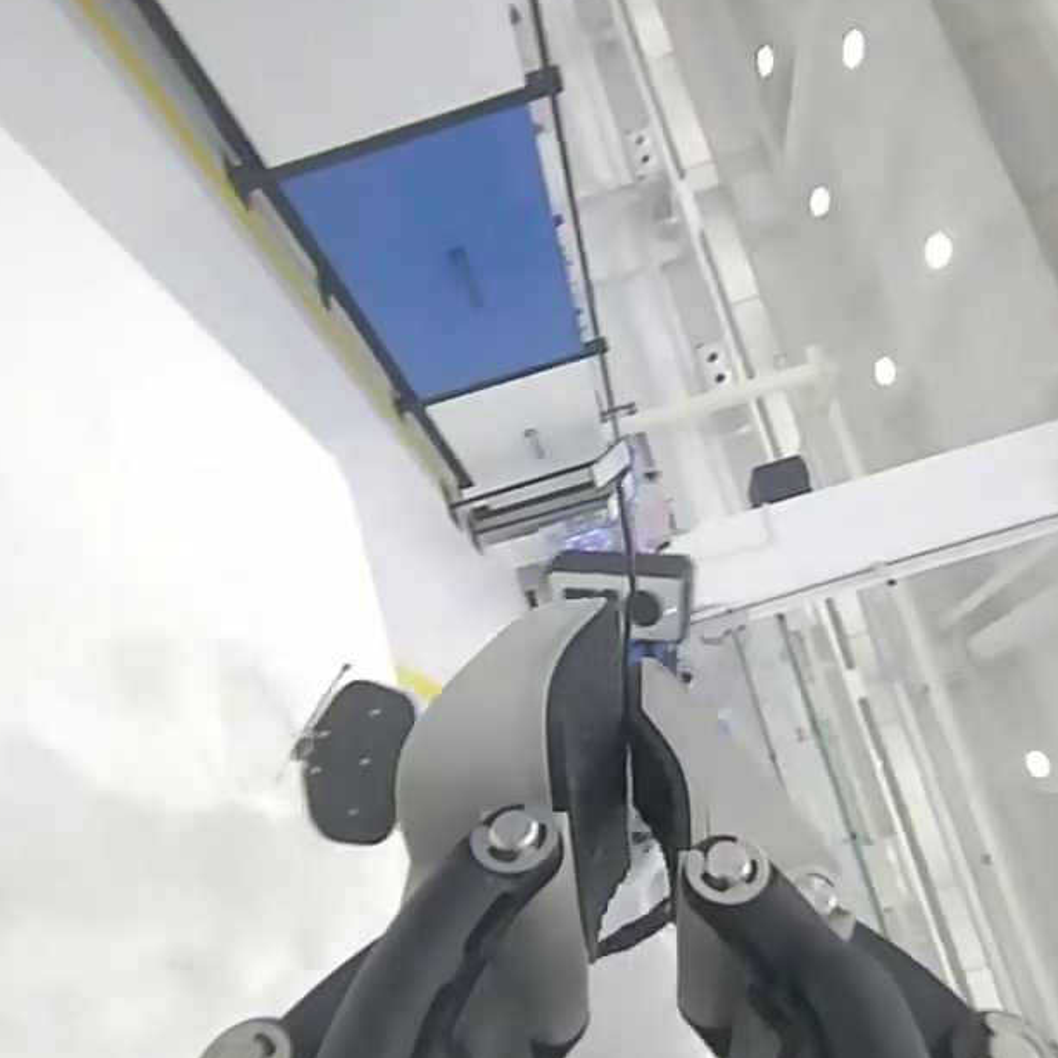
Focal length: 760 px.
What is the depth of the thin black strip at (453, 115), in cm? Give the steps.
Real span: about 76.9 cm
Edges: (279, 181), (560, 76)
Span in the image = sqrt((560 - 279)^2 + (181 - 76)^2) = 300 px
Distance from the camera = focal length * real span / span in the image = 760 * 76.9 / 300 = 194.8 cm
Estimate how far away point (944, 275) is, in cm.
383.9
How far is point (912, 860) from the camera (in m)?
4.77
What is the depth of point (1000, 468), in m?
2.75
